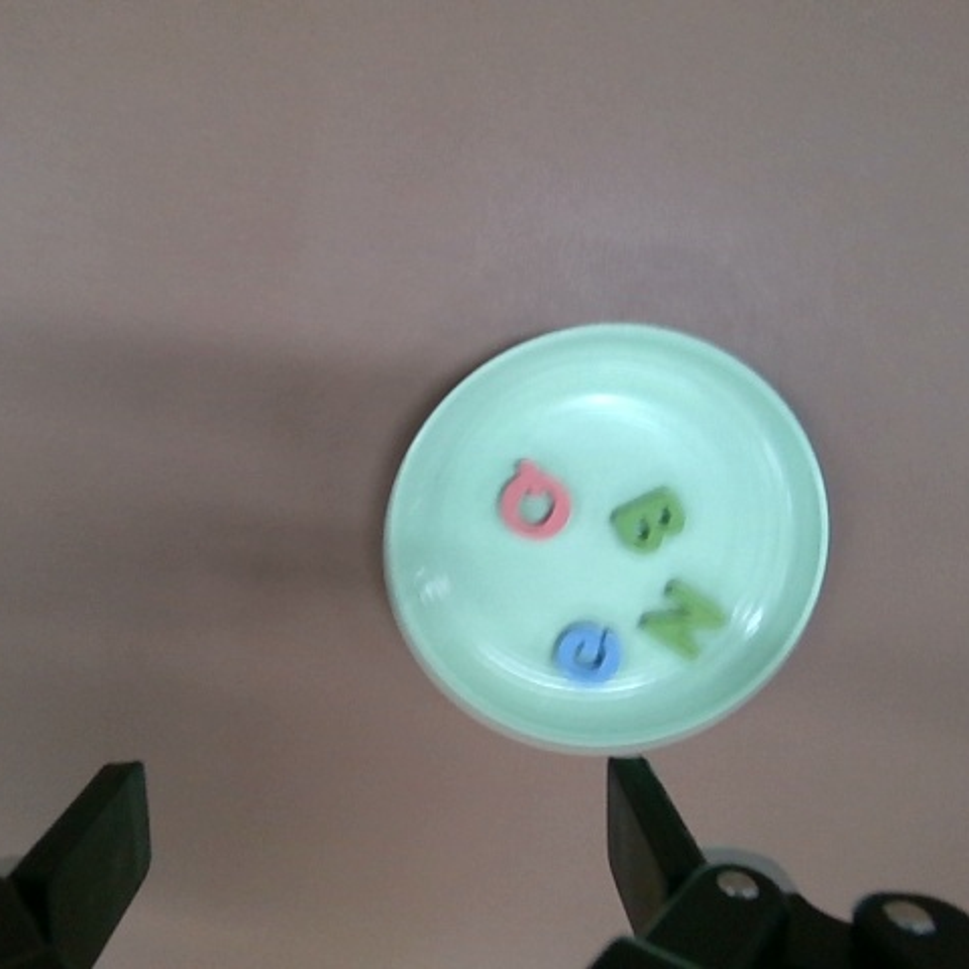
(1) How about the plate, does it exceed 8 centimeters across? Answer yes or no.
Solution: yes
(2) So how far away from us is the plate in this picture?
Solution: 37.5 centimeters
